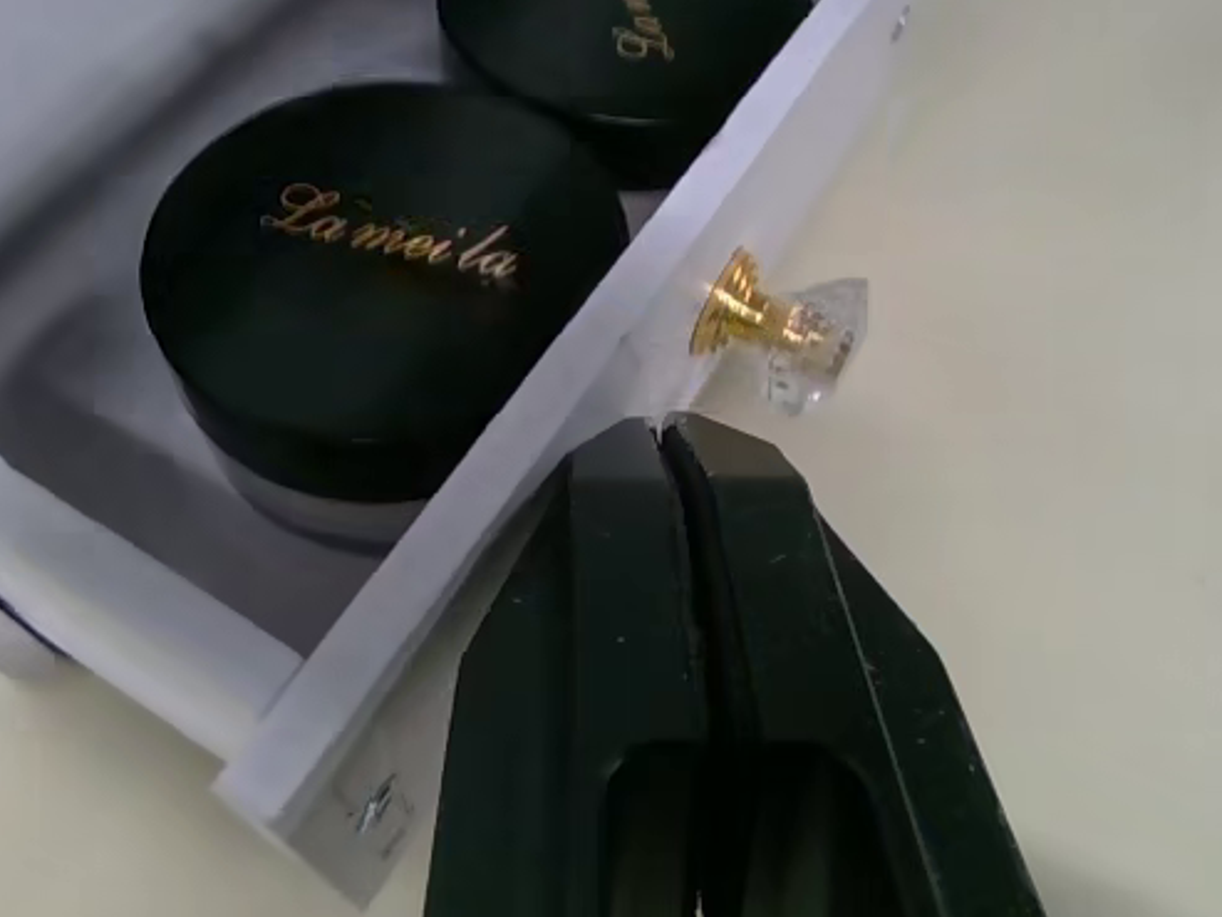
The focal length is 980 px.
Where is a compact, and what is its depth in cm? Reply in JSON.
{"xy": [363, 263], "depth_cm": 10.1}
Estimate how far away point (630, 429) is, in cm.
9.1
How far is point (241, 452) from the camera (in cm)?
9.8
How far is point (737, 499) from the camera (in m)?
0.074
